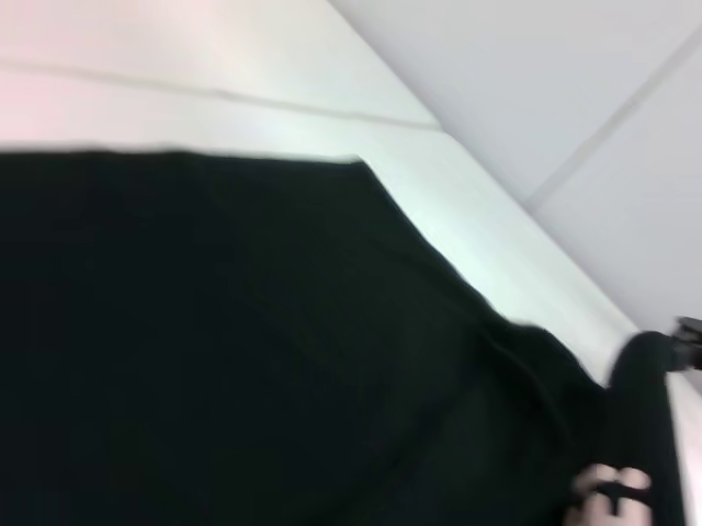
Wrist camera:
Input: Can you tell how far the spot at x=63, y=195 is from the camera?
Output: 36.5 centimetres
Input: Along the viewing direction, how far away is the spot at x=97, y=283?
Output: 33.5 centimetres
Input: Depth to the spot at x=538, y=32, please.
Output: 91.9 centimetres
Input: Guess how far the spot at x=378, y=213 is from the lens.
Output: 59.5 centimetres
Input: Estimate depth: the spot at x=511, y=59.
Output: 94.2 centimetres
